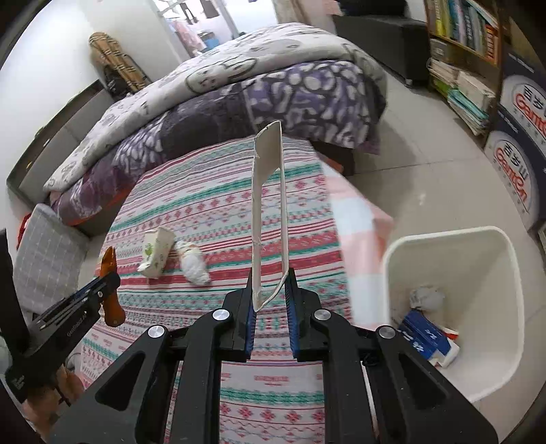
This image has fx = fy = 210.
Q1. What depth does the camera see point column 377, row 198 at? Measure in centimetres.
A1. 55.5

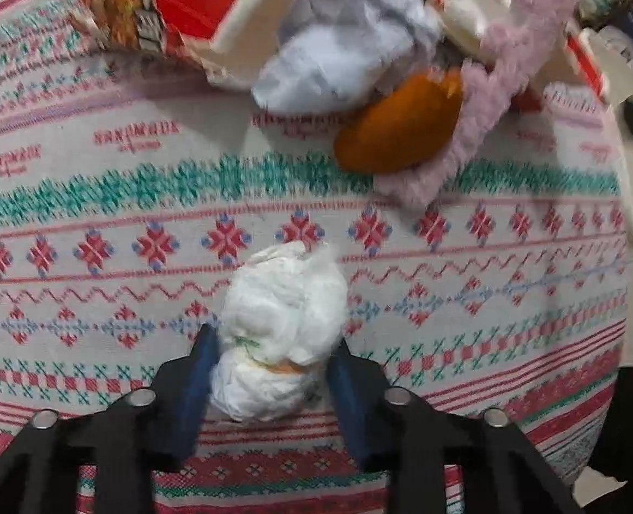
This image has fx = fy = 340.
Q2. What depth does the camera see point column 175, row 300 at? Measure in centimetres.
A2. 11.3

